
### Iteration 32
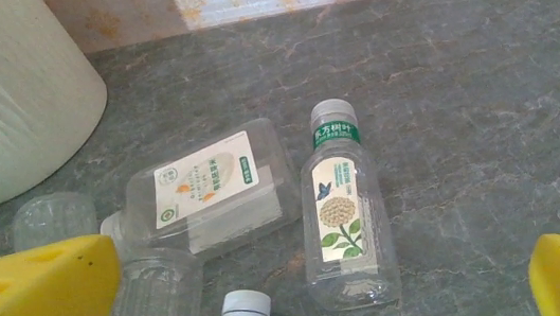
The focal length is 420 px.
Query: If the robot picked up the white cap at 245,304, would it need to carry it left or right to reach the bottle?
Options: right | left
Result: right

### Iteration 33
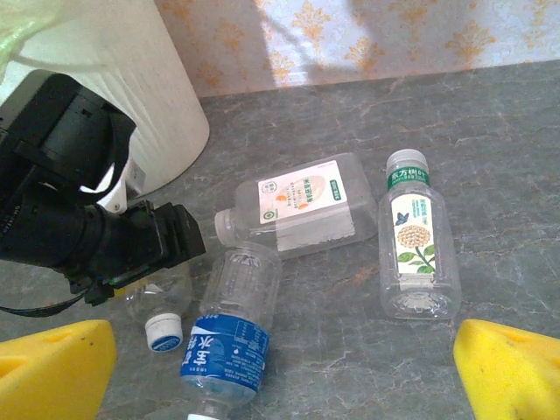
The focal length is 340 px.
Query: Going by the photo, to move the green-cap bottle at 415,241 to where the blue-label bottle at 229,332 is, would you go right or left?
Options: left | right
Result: left
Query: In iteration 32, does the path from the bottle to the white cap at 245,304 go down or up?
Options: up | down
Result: down
